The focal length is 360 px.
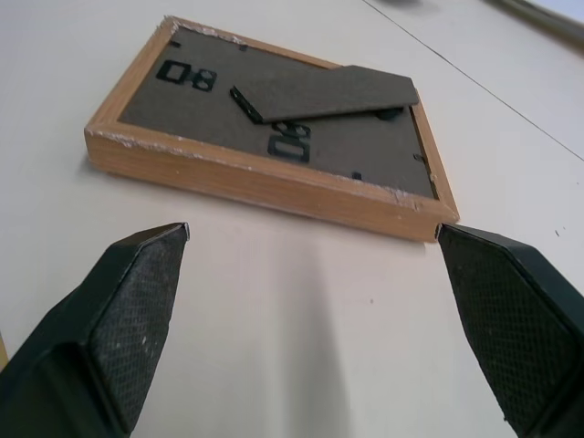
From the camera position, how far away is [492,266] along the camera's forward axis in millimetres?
76

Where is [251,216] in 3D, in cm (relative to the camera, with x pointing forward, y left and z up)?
(16.0, 1.6, 0.1)

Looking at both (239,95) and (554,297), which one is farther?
(239,95)

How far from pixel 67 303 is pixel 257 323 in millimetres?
78

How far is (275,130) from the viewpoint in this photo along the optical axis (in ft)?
0.556

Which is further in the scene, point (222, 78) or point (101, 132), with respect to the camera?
point (222, 78)

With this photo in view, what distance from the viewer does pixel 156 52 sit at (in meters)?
0.183

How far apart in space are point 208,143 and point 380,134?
96 mm

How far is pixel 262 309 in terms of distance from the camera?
0.133m

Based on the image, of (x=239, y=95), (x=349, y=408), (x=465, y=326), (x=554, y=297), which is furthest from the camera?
(x=239, y=95)

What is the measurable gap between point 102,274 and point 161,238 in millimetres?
18

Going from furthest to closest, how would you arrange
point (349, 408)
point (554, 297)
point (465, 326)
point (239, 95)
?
point (239, 95) → point (349, 408) → point (465, 326) → point (554, 297)

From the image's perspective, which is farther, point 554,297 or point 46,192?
point 46,192

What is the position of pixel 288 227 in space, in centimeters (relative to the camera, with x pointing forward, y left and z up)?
(16.3, -0.1, -0.4)

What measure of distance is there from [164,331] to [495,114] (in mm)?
304

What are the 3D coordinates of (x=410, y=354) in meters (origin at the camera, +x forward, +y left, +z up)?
(0.138, -0.047, -0.052)

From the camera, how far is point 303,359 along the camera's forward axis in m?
0.126

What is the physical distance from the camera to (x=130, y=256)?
2.74 inches

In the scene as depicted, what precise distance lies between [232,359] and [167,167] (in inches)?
3.06

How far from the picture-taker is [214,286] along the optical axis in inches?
5.27

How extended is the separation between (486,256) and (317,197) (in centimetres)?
8.4

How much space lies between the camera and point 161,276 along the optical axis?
3.16 inches

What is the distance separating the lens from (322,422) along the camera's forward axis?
0.116m
